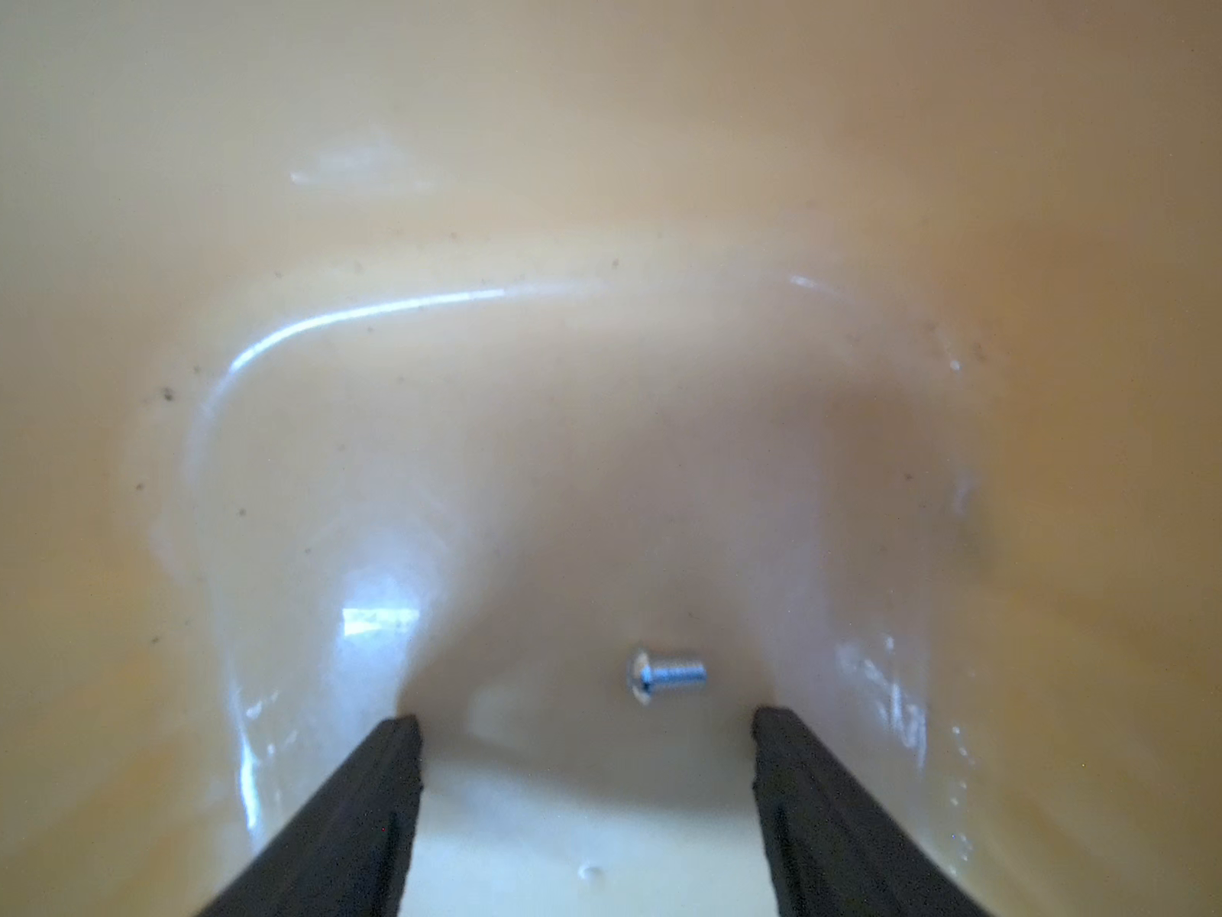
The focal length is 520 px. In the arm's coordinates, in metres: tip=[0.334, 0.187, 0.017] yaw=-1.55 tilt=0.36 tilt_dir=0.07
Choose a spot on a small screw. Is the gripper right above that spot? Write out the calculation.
Small screw: at (653, 673)
Going straight down, the gripper lands at: (584, 728)
Error right in the image: about 0.013 m
Error up in the image: about 0.012 m
Image right, in the arm's axes = (cos(yaw), sin(yaw)) = (cos(-1.55), sin(-1.55)) = (0.021, -1.000)
Image up, in the arm's axes = (-sin(yaw), cos(yaw)) = (1.000, 0.021)
Move = error right * image right + error up * image up = 0.013 * (0.021, -1.000) + 0.012 * (1.000, 0.021) = (0.012, -0.013) m
Target = tip + move = (0.334, 0.187) + (0.012, -0.013) = (0.346, 0.174) m
Distance to move = sqrt(0.012^2 + (-0.013)^2) = 0.018 m
Lined up (within 0.02 m)? 0.018 < 0.02, so yes
